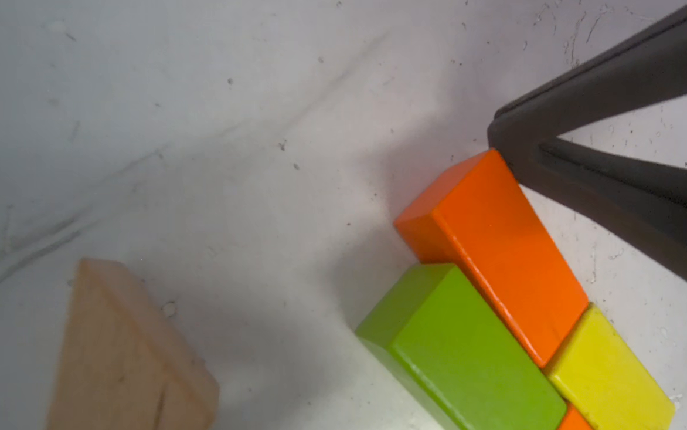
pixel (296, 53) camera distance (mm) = 133
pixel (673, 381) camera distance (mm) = 163
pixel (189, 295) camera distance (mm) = 117
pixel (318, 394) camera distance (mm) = 121
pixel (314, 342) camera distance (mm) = 123
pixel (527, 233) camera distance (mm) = 113
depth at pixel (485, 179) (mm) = 112
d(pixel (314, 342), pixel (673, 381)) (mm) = 181
